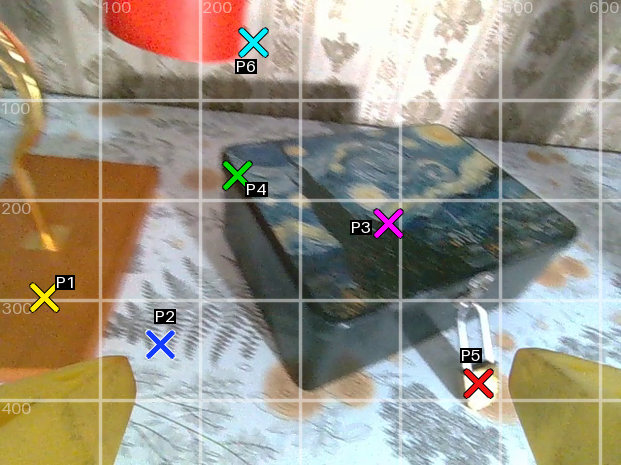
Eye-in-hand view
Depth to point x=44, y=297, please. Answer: ~25.3 cm
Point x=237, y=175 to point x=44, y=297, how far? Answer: ~15.4 cm
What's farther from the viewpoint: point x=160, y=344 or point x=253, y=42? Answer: Point x=253, y=42
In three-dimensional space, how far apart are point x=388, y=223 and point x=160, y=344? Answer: ~18.0 cm
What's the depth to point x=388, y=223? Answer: ~26.4 cm
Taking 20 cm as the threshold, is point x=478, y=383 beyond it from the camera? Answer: Yep
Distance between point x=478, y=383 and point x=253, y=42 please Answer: ~44.7 cm
